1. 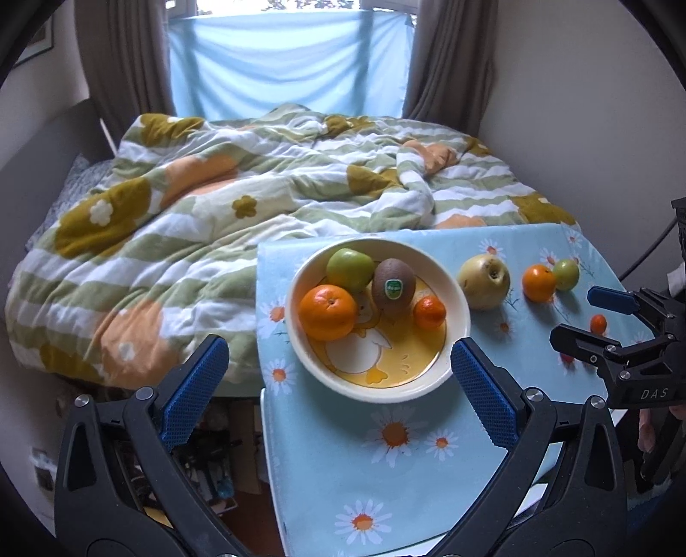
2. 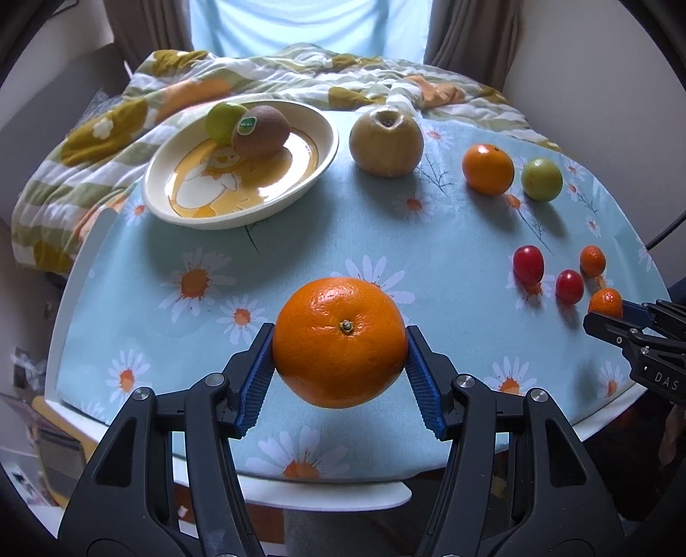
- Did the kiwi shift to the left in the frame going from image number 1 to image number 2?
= yes
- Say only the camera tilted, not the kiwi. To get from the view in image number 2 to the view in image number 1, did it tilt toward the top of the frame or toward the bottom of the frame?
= toward the top of the frame
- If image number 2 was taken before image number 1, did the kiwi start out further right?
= no
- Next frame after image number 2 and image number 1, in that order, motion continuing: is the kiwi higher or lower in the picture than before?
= lower
